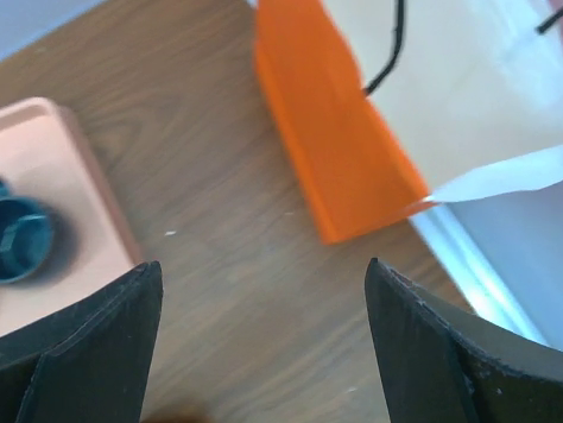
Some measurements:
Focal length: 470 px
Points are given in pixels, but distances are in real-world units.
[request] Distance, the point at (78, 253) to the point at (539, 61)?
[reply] 40.8 cm
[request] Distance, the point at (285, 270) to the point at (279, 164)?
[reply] 11.2 cm
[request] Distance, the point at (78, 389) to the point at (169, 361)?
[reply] 39.5 cm
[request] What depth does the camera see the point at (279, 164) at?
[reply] Roughly 50.0 cm.
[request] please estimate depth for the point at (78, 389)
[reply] 8.4 cm from the camera.
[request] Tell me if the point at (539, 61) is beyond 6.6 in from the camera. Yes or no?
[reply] yes
